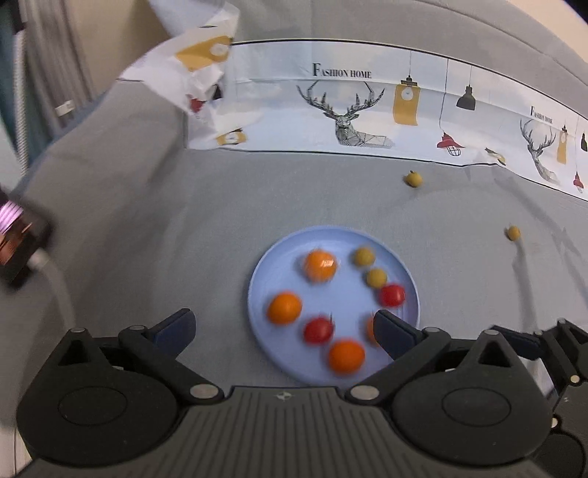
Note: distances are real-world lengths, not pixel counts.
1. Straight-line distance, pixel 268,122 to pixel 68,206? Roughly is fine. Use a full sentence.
The segment joining pixel 268,122 and pixel 68,206 has a length of 43 cm.
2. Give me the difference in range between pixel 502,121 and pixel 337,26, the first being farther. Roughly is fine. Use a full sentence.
The extra depth of pixel 502,121 over pixel 337,26 is 8 cm.
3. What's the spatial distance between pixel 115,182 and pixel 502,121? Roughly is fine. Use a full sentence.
Pixel 115,182 and pixel 502,121 are 82 cm apart.
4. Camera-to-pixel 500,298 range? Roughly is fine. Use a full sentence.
Pixel 500,298 is at a depth of 31 cm.
